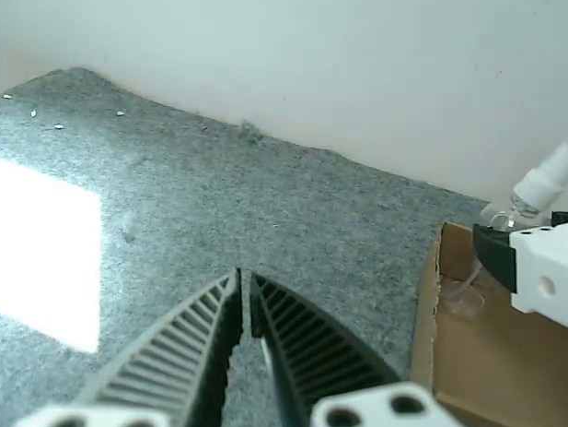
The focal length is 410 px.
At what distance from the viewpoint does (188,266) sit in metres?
0.29

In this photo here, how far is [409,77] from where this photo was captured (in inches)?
16.52

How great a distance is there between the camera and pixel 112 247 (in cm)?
29.9

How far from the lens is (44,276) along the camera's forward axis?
10.88 inches

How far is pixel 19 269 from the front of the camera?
10.89 inches

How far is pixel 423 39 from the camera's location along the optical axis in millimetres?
395

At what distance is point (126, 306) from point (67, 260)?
58 mm

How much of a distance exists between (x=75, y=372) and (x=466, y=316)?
25.8 centimetres

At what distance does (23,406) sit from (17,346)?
3.8 centimetres

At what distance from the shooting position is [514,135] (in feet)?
1.38

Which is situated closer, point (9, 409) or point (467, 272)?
point (9, 409)

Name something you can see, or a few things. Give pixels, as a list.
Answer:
- small lint tuft (249, 130)

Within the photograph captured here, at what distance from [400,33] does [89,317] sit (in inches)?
14.05

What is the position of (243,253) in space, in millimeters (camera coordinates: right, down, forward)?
(-30, 29, 307)

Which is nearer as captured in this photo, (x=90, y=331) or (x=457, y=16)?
(x=90, y=331)

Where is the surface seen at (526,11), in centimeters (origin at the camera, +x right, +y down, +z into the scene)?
(20.8, -17.3, 35.5)

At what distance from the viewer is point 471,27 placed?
0.38 meters
